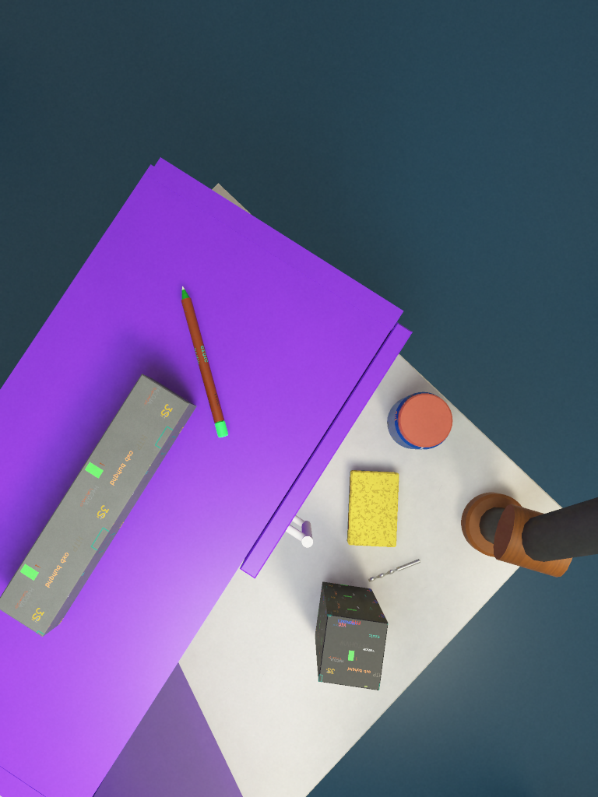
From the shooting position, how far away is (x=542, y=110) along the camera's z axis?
6.501 feet

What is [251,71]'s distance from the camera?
6.529 ft

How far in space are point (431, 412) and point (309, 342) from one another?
0.388 meters

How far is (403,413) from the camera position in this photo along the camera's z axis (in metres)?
0.931

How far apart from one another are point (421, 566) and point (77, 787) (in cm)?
57.5

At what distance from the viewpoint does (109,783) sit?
65.1 centimetres

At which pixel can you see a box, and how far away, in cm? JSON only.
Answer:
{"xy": [350, 637], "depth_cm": 82.5}

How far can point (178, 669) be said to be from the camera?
3.285ft

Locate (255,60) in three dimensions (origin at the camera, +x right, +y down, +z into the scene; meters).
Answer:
(-0.114, -0.893, 1.992)

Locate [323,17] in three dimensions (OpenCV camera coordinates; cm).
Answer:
(6.5, -100.9, 199.9)

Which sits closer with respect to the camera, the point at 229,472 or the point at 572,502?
the point at 229,472

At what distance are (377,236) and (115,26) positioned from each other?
2.920 feet

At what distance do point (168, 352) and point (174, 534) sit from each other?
0.454ft

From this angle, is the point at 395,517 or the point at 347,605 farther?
the point at 395,517

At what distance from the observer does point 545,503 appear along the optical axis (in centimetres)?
103.1

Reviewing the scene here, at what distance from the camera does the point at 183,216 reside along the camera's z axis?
0.587 metres

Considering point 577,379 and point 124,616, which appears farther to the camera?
point 577,379

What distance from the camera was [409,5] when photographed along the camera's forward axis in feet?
6.562
